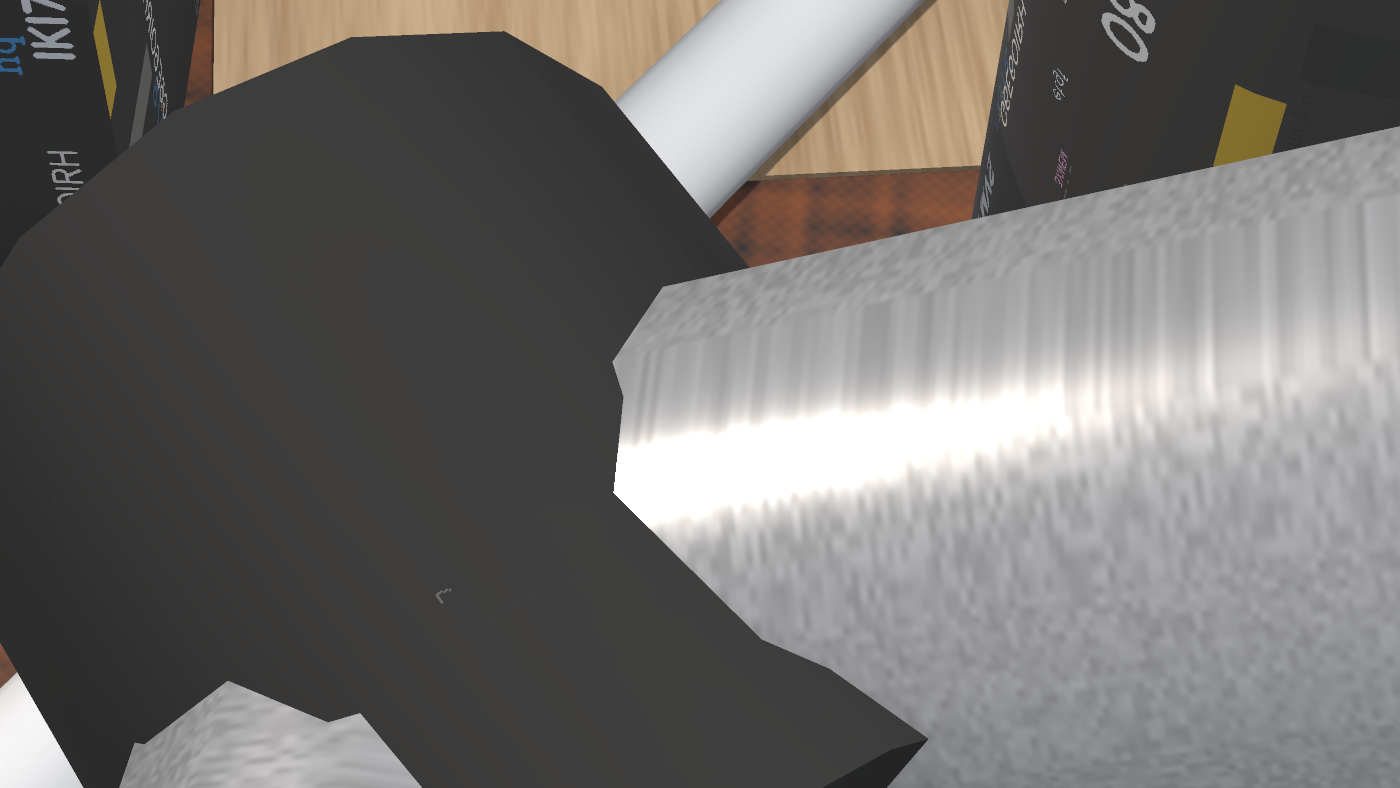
[INFO] measured depth of the surface at (31,629): 28.7 cm
[INFO] measured depth of the surface at (1255,275): 24.1 cm
[INFO] more distant of the surface at (1184,80) / the surface at (123,629): the surface at (1184,80)
[INFO] the surface at (409,54) or the surface at (979,115) nearer camera: the surface at (409,54)
[INFO] Distance (the surface at (979,115), the surface at (1255,275)): 26.9 cm
[INFO] lens-to-surface at (15,435) distance: 28.3 cm
